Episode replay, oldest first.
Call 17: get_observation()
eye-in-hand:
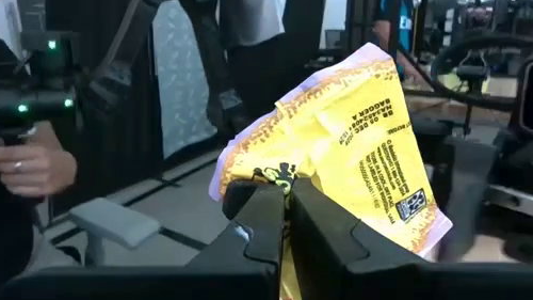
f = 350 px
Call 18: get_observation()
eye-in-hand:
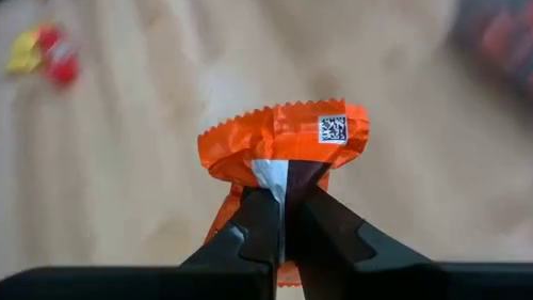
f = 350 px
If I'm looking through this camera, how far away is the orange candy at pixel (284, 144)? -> approx. 9.2 centimetres
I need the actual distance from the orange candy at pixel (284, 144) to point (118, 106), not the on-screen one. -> approx. 30.7 centimetres
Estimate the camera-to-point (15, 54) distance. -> approx. 40.3 centimetres
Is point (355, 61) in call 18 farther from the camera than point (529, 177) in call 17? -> yep
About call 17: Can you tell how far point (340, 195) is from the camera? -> approx. 11.6 centimetres
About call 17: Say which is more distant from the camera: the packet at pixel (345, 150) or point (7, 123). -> point (7, 123)
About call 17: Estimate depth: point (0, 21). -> approx. 204.5 centimetres
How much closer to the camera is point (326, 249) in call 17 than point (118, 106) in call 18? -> 28.4 centimetres
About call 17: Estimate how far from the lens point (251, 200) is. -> approx. 8.6 centimetres
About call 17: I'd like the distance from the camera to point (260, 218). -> approx. 7.6 centimetres
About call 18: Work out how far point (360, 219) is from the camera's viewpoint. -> approx. 7.8 centimetres
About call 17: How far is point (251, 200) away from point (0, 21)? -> approx. 267.2 centimetres
